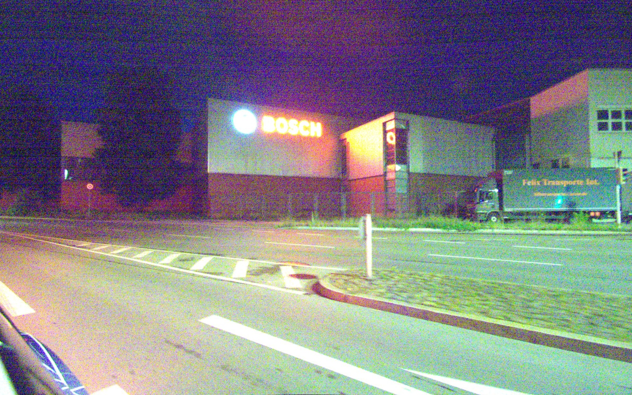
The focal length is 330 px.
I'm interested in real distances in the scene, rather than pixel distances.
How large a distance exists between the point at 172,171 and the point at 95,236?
935 inches

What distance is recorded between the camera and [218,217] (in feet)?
107

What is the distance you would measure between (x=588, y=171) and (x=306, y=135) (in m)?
24.8

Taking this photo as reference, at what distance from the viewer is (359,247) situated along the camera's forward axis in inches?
429

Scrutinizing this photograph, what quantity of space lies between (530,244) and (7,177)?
5647 centimetres

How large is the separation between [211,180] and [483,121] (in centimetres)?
3139

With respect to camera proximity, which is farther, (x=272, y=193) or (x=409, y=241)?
(x=272, y=193)

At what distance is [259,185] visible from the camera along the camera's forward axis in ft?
113

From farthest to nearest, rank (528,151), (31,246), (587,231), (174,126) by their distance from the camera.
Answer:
(174,126)
(528,151)
(587,231)
(31,246)

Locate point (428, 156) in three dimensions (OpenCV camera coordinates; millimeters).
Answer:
(11216, -3687, 31469)

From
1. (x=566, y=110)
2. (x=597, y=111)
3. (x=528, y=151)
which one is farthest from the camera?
(x=528, y=151)

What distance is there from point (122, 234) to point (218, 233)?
15.1 ft

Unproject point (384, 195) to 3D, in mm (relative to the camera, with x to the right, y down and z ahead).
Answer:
(6964, -131, 31242)

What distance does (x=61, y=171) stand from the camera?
4799 centimetres

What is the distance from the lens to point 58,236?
1541 centimetres

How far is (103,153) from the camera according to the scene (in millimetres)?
35416

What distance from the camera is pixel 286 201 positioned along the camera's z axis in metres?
35.8

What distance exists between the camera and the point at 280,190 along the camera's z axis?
35480mm

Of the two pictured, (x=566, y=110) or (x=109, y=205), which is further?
(x=109, y=205)

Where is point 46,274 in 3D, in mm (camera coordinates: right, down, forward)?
(-5739, 1640, 7128)

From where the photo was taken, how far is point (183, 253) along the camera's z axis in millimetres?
9698

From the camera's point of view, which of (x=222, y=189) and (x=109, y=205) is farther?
(x=109, y=205)

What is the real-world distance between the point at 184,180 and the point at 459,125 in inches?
1411
